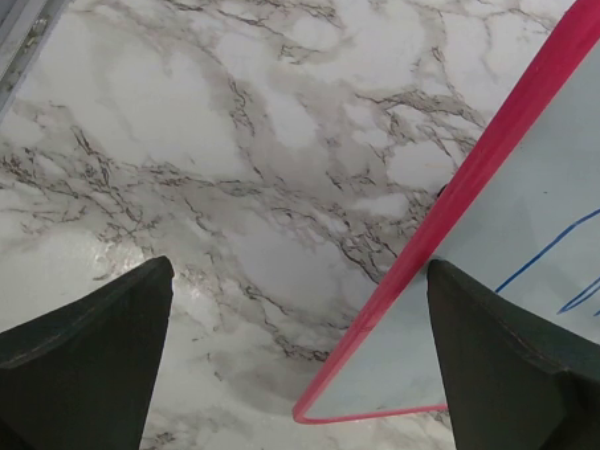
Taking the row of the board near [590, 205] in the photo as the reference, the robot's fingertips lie below it.
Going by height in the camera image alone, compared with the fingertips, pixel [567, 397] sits lower.
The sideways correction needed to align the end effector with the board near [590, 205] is 7.6cm right.
